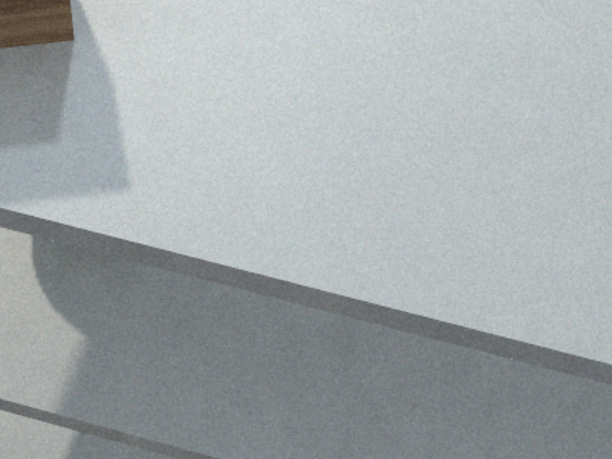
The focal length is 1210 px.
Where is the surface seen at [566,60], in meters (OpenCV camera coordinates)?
(0.090, -0.059, 0.421)

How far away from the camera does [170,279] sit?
526mm

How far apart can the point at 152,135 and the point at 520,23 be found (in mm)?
139

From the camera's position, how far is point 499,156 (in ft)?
1.297

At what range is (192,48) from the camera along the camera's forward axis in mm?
410

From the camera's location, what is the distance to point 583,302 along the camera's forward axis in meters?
0.367

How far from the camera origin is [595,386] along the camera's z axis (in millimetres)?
515

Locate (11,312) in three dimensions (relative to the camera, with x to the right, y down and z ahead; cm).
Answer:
(-12.5, 3.5, 51.1)

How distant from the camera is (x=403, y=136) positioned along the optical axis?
15.61 inches

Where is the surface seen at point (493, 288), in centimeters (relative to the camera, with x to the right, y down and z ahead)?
(5.6, 1.8, 36.7)

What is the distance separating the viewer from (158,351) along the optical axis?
0.507 m

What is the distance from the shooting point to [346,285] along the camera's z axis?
36.3cm

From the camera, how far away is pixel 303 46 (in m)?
0.415
